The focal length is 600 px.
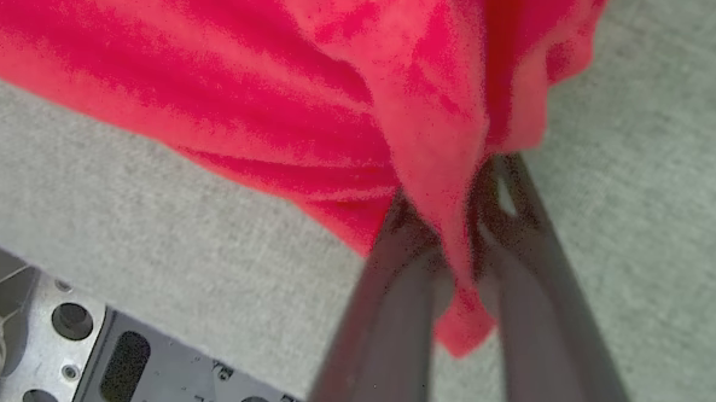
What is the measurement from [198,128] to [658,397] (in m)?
0.099

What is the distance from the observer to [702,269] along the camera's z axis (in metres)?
0.099

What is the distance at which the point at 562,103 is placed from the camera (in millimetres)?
92

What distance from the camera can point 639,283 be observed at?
10.3 cm

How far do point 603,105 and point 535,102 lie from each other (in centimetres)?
1.3

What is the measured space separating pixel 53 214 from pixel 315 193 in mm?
65

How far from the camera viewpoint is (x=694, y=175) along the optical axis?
9.2 cm

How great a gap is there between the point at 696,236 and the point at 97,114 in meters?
0.109

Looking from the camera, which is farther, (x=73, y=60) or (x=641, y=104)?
(x=73, y=60)

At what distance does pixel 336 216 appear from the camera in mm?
115

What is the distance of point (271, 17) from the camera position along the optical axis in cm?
9.9

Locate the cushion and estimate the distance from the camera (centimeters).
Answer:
(86, 210), 13.8 centimeters

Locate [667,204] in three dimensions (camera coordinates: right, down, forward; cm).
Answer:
(5.2, 0.1, 9.5)

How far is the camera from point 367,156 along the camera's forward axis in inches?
4.14

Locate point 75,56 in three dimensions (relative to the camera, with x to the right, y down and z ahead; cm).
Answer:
(-5.0, -2.6, 11.2)

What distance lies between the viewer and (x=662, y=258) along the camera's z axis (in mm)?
100

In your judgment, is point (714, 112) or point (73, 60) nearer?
point (714, 112)
